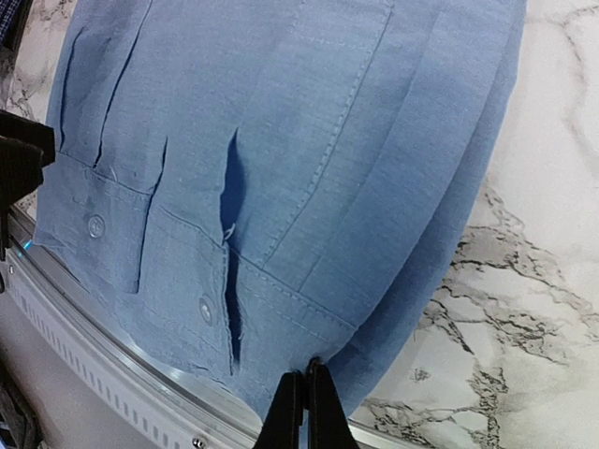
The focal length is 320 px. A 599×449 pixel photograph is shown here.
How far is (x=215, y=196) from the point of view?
123 millimetres

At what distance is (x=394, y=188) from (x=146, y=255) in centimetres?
11.9

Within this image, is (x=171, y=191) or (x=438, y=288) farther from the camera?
(x=171, y=191)

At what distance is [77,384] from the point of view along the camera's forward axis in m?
0.23

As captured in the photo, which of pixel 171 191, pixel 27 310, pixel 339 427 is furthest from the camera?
pixel 27 310

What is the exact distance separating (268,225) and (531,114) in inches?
3.97

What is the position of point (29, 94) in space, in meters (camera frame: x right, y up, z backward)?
(-0.233, 0.113, -0.205)

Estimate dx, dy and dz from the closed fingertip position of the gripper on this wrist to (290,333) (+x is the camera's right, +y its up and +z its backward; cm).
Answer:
(-0.2, 1.2, -1.7)

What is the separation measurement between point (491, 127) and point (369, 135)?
41 millimetres

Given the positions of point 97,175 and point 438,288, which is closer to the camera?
point 438,288

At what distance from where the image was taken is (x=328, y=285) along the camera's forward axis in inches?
4.15

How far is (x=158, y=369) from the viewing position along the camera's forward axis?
17.0 centimetres

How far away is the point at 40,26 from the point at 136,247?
247 millimetres

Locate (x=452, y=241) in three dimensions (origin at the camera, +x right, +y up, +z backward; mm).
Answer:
(52, -6, -95)

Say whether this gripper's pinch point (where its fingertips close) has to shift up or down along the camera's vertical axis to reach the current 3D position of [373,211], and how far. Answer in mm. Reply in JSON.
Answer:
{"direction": "up", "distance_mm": 55}

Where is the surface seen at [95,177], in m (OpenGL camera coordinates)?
(-0.107, 0.025, -0.153)

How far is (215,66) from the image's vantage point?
11.6cm

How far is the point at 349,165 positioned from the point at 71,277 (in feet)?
0.70

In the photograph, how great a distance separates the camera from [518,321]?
9.3 centimetres

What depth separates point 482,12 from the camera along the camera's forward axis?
7.8 cm

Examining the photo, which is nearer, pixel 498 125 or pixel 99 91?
pixel 498 125

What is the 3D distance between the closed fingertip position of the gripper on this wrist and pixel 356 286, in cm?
3.8

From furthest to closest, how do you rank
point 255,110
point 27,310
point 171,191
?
point 27,310
point 171,191
point 255,110

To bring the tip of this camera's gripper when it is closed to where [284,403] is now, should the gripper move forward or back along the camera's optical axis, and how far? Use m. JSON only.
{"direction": "back", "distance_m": 0.019}

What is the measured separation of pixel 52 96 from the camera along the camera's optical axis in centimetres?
16.8

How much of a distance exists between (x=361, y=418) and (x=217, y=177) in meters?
0.12

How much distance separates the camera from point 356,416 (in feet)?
0.40
